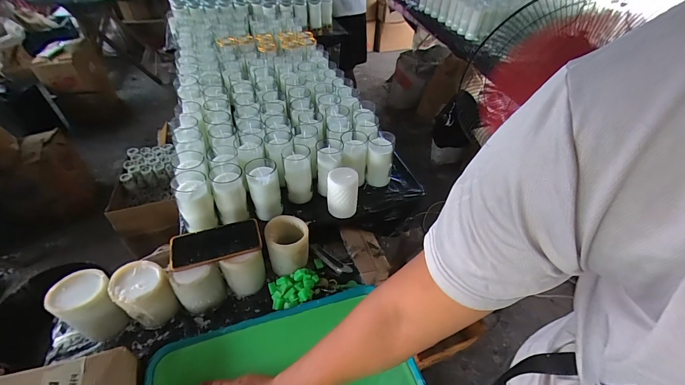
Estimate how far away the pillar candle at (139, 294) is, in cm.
58.3
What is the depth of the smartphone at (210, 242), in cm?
60.4
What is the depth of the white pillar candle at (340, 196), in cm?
73.9
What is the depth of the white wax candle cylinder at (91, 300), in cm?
56.1
